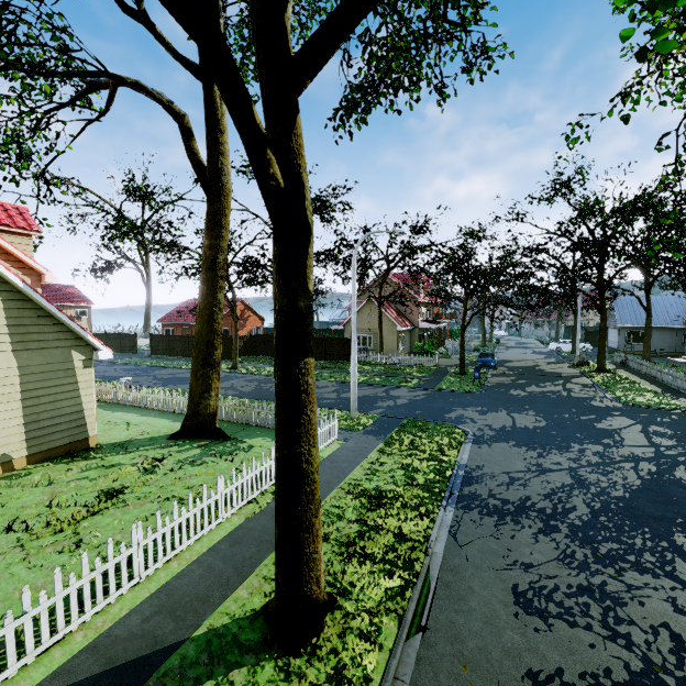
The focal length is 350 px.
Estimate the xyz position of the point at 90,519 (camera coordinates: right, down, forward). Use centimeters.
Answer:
(-575, 403, 809)

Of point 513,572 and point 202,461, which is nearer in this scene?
point 513,572

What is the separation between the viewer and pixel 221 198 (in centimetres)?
1287

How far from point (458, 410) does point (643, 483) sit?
818 cm

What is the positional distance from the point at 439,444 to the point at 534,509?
14.2 feet

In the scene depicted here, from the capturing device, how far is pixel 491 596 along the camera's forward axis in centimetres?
613

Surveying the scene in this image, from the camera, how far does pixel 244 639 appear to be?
17.2ft

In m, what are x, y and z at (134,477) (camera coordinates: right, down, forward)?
(-5.94, 3.85, 10.10)

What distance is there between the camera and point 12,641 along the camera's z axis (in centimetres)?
468

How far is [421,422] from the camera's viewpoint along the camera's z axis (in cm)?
1576

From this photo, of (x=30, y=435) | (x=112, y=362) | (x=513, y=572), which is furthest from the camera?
(x=112, y=362)

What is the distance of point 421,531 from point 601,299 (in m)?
29.2

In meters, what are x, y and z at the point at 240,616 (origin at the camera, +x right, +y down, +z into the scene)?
(-1.63, 4.35, 5.64)

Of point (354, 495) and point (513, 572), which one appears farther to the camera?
point (354, 495)

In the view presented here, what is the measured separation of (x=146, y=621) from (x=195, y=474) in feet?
16.5

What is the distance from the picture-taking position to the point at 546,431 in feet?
47.9

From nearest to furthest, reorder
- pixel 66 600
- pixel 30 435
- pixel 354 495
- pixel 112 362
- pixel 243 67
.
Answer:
pixel 66 600, pixel 354 495, pixel 30 435, pixel 243 67, pixel 112 362

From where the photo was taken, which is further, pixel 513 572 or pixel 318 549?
pixel 513 572

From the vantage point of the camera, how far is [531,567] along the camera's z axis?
268 inches

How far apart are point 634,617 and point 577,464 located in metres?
6.43

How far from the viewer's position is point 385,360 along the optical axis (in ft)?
107

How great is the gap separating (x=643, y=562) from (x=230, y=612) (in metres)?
7.82

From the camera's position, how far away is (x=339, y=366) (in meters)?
31.7
